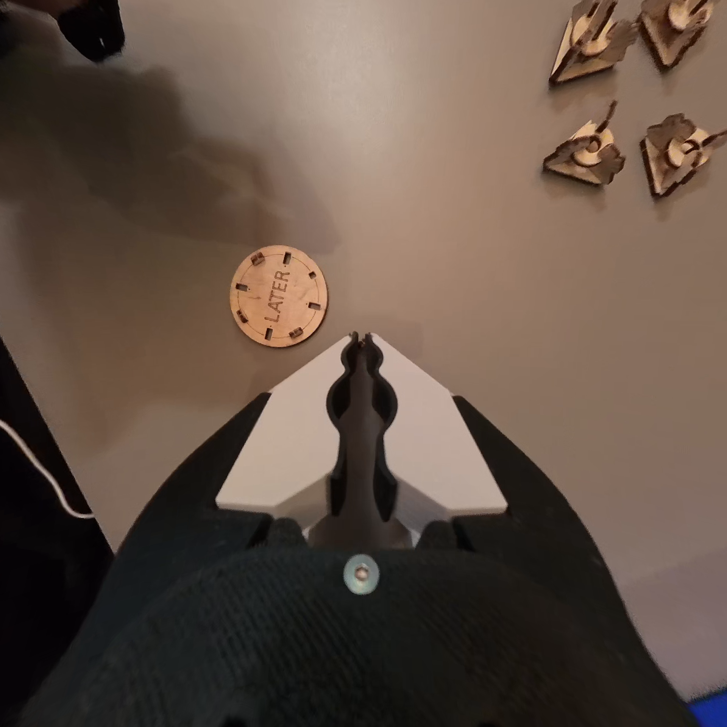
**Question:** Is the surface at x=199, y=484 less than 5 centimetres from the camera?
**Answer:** No

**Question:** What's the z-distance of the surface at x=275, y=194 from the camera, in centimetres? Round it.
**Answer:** Approximately 16 centimetres

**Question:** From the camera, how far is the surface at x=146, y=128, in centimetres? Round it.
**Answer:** Approximately 17 centimetres

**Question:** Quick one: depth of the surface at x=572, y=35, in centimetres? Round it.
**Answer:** Approximately 14 centimetres

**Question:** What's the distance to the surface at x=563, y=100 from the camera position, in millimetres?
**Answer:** Approximately 148 millimetres

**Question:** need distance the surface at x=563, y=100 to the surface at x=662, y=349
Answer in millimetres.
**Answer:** Approximately 130 millimetres

